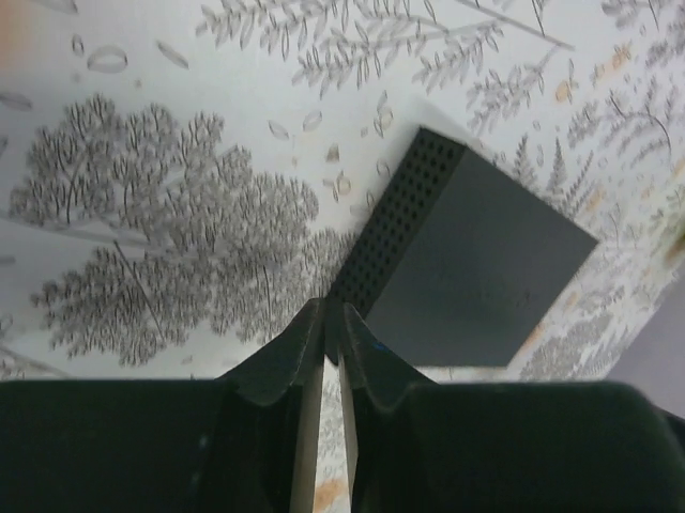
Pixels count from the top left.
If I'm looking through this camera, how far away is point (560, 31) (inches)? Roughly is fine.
7in

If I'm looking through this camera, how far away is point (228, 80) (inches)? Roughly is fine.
5in

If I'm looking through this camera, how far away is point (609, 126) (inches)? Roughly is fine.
9in

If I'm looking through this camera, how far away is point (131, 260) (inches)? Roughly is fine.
5in

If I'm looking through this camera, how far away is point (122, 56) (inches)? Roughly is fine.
4in

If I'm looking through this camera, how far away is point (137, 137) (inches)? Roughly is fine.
4in

